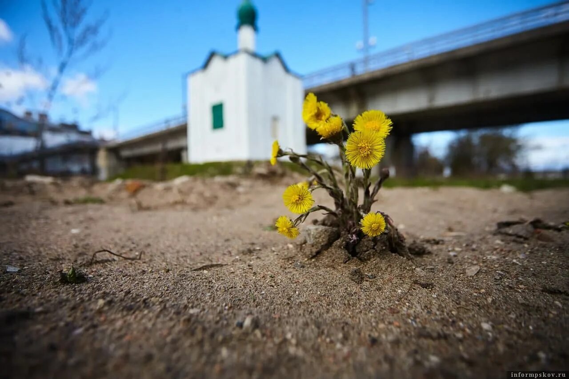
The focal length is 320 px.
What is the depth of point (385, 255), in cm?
28.3
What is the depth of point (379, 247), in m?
0.285
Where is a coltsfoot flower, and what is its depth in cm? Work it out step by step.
Pixel: (365, 148)
Opposite edges: (347, 160), (382, 137)
Span in the image = sqrt((382 - 347)**2 + (160 - 137)**2) = 42 px
Actual span ~ 3.0 cm
Depth = focal length * actual span / span in the image = 320 * 3.0 / 42 = 22.9 cm
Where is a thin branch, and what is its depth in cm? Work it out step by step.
Pixel: (115, 255)
Opposite edges: (93, 255), (142, 256)
Span in the image = sqrt((142 - 93)**2 + (256 - 255)**2) = 49 px
Actual span ~ 4.7 cm
Depth = focal length * actual span / span in the image = 320 * 4.7 / 49 = 30.7 cm
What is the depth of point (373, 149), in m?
0.236
